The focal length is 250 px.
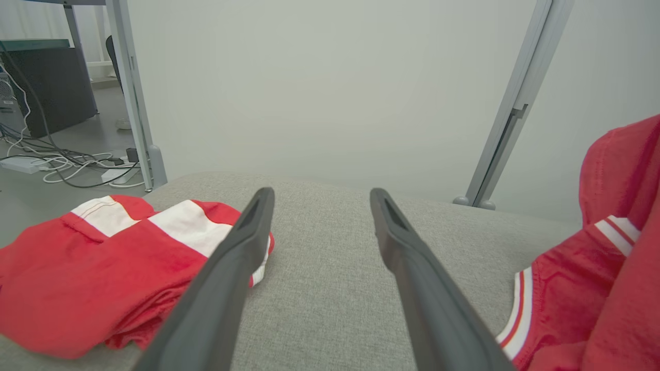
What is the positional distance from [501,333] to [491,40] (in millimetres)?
574

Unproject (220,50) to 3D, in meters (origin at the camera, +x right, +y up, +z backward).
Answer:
(-0.279, 0.327, -0.642)

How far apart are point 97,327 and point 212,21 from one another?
0.682 metres

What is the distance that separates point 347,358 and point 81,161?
153.6cm

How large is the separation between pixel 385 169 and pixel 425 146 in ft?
0.394

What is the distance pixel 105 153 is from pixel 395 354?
161.8 cm

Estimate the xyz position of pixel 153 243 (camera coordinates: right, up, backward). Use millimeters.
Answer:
(-152, -58, -216)

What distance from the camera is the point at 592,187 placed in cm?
22.2

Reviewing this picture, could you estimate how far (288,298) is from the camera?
0.220 metres

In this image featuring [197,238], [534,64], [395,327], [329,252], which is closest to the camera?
[395,327]

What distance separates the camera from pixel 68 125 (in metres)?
1.505

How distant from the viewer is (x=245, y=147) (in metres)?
0.750

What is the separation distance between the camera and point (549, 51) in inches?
20.36

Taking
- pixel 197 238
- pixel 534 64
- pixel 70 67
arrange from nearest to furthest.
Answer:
pixel 197 238 → pixel 534 64 → pixel 70 67

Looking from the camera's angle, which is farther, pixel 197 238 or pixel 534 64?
pixel 534 64

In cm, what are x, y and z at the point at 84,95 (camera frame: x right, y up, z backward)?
(-163.1, 55.1, -160.8)

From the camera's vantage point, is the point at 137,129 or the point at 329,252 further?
the point at 137,129

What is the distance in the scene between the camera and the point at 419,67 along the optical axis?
577 millimetres

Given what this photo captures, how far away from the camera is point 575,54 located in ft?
1.669

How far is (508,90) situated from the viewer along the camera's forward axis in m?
0.564

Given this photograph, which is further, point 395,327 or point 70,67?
point 70,67

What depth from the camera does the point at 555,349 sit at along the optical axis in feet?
0.566

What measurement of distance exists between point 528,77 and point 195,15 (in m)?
0.802
